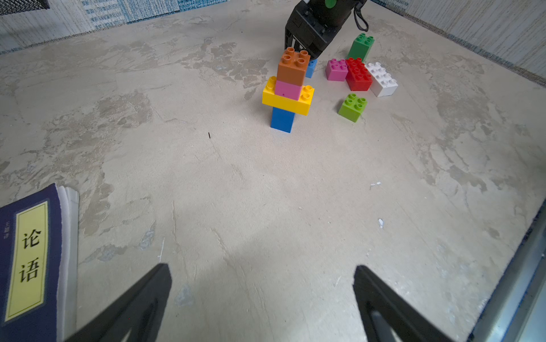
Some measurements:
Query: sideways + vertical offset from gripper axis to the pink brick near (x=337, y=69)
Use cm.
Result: right 13.2, then up 7.7
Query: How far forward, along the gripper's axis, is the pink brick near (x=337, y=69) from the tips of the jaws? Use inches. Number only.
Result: 12.5
